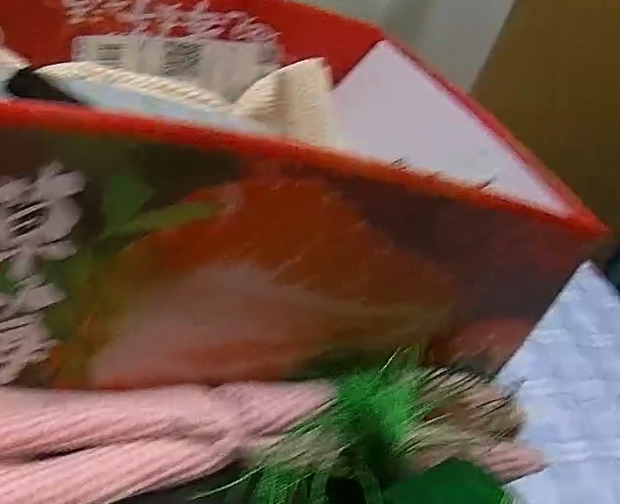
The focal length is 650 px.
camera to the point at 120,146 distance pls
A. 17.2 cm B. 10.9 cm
A.

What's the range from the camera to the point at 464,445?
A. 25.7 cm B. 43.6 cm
A.

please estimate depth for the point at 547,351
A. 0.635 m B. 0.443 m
B.

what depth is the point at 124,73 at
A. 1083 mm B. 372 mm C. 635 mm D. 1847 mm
B.

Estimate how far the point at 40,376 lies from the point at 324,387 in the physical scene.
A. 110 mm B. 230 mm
A.

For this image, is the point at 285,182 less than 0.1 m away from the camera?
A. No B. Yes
A.

